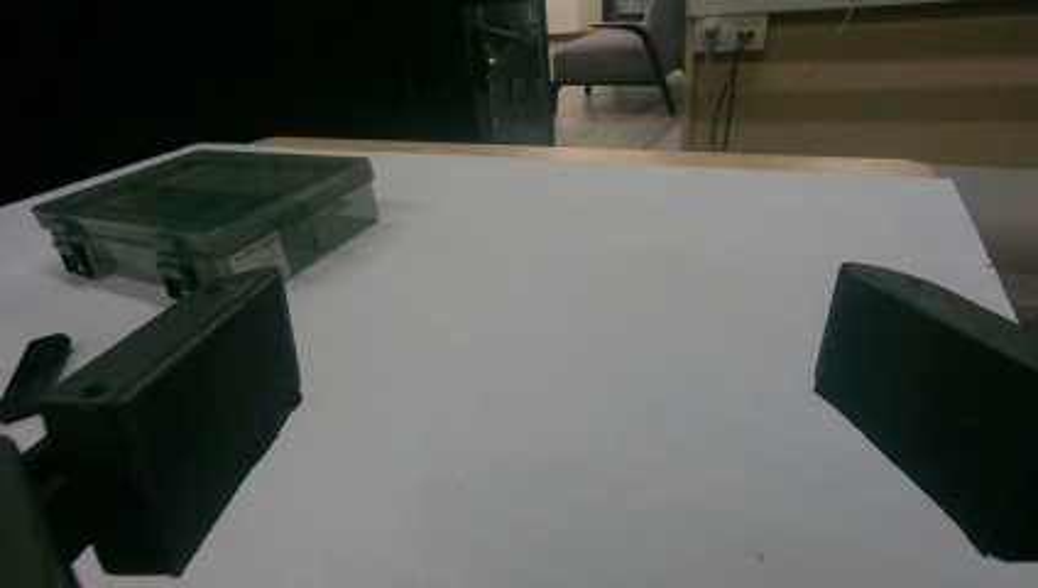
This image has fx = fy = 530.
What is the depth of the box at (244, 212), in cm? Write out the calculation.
True size ≈ 20.8 cm
Opposite edges: (56, 247), (372, 189)
Apparent size = sqrt((372 - 56)^2 + (247 - 189)^2) = 321 px
Depth = focal length * true size / apparent size = 530 * 20.8 / 321 = 34.3 cm
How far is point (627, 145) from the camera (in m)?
2.812
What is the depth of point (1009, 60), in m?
1.127
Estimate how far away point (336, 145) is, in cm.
68.7
